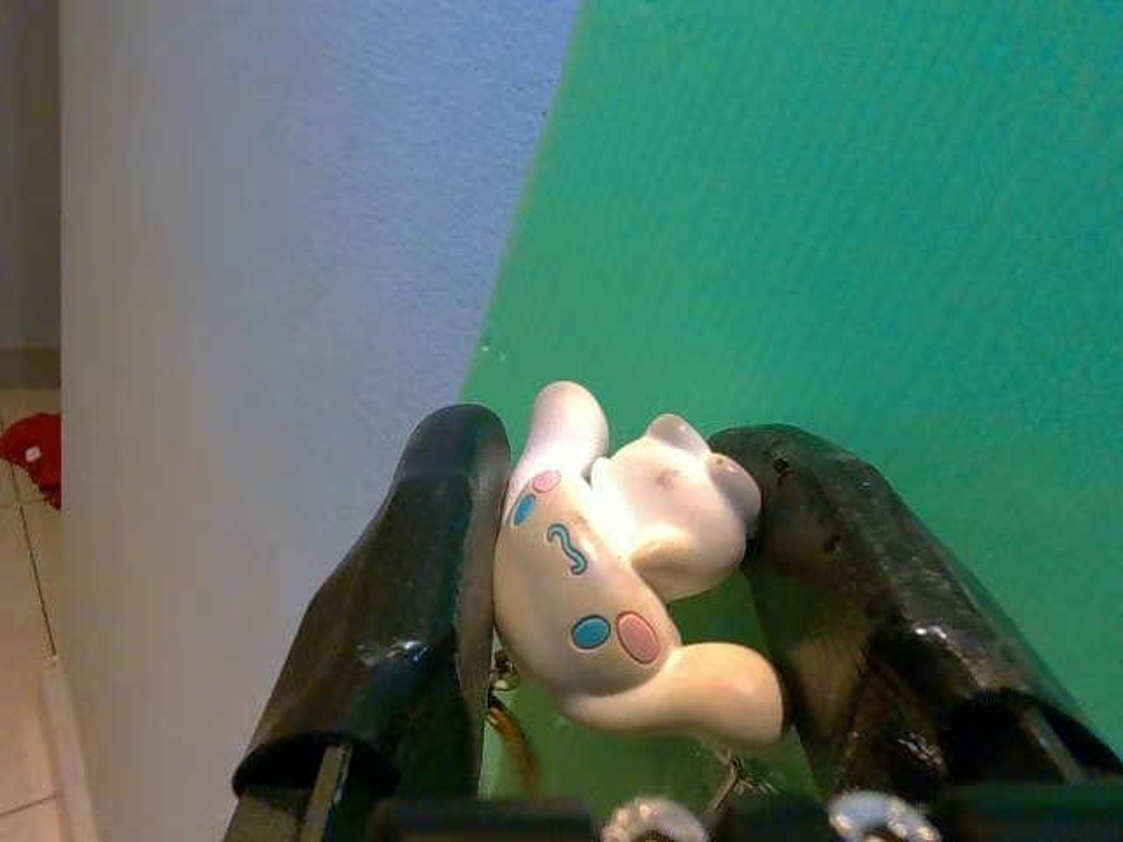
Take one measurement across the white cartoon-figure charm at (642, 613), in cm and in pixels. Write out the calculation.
Physical size ~ 4.0 cm
Endpoints: (625, 731), (673, 415)
Size in the image = sqrt((673 - 625)**2 + (731 - 415)**2) = 320 px
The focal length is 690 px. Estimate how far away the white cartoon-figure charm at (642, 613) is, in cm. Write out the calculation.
Depth = focal length * physical size / size in the image = 690 * 4.0 / 320 = 8.6 cm
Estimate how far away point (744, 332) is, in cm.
10.3
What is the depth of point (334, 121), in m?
0.219
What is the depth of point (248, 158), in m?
0.278
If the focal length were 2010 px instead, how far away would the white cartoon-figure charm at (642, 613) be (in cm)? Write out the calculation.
Depth = focal length * physical size / size in the image = 2010 * 4.0 / 320 = 25.1 cm
